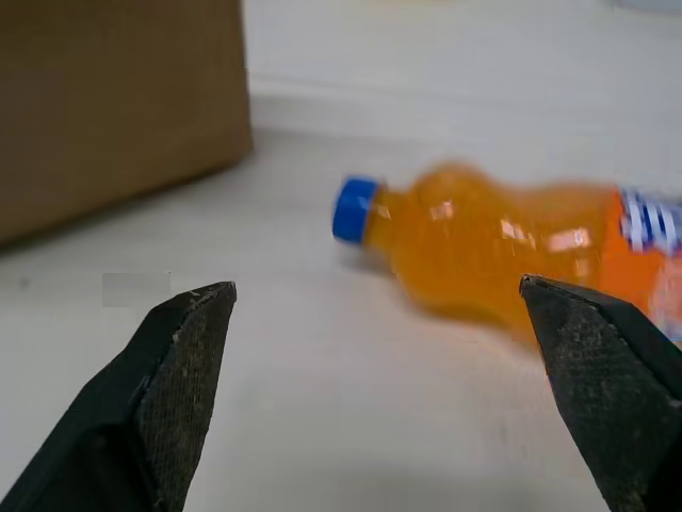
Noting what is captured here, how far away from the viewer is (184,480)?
74mm

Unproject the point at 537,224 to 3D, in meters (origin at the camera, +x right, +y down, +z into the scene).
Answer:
(0.075, -0.011, 0.157)

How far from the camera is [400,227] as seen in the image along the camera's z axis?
172 millimetres

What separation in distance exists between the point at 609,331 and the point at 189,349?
0.07 m

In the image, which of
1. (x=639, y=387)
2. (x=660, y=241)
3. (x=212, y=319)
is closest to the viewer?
(x=639, y=387)

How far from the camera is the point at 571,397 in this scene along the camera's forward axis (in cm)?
8.1

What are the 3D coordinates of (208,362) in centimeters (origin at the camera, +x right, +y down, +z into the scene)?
(-2.7, 2.2, 8.6)

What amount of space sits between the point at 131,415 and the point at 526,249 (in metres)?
0.14

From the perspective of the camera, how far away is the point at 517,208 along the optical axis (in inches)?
6.35

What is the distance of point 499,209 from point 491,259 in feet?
0.07

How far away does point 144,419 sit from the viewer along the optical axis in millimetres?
60

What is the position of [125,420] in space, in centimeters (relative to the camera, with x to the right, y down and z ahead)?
(-2.9, 2.3, 5.7)

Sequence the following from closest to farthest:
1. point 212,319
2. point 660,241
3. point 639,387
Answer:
point 639,387 → point 212,319 → point 660,241

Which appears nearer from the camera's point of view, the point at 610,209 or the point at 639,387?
the point at 639,387

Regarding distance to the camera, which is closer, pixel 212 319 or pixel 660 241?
pixel 212 319

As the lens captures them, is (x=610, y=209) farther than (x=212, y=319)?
Yes

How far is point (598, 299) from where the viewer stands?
0.08 meters

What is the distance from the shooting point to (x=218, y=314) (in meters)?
0.09

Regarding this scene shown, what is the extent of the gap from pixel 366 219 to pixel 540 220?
0.07 meters

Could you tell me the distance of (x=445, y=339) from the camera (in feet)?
0.58

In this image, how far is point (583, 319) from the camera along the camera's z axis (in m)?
0.08

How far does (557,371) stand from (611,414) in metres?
0.02

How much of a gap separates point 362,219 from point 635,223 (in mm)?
104
